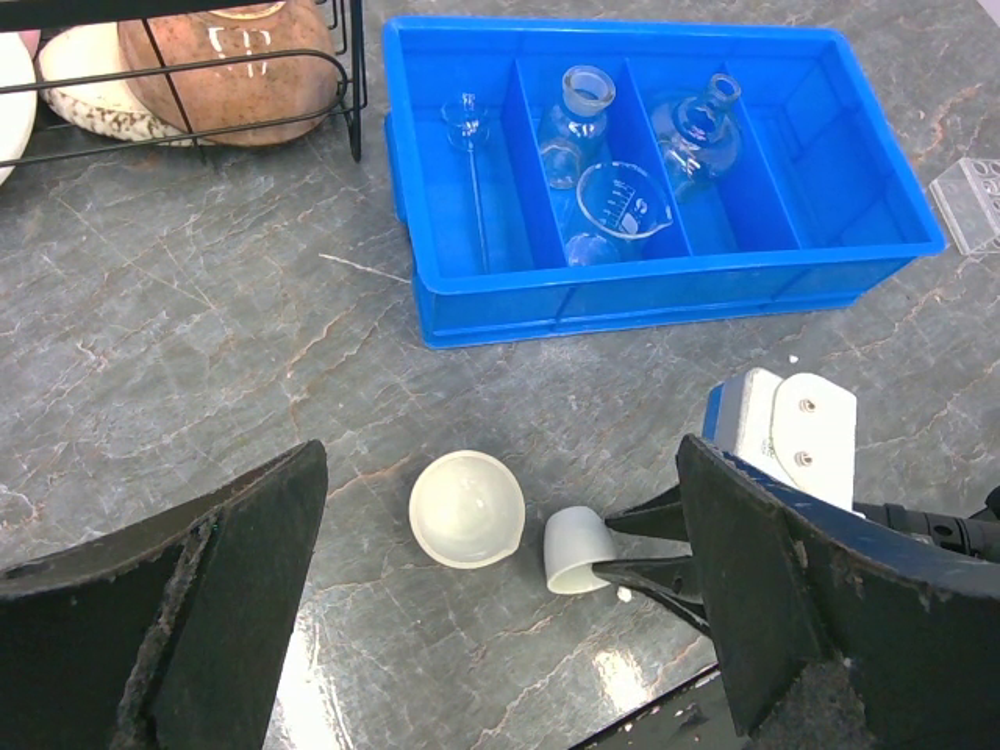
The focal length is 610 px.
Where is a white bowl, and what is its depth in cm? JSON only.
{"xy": [466, 500], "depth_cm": 35.2}
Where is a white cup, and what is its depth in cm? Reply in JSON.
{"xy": [578, 538], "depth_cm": 33.7}
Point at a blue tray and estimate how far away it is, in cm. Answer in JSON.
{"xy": [821, 211], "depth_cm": 48.5}
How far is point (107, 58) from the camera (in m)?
0.388
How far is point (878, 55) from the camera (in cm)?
59.4
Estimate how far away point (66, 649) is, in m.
0.063
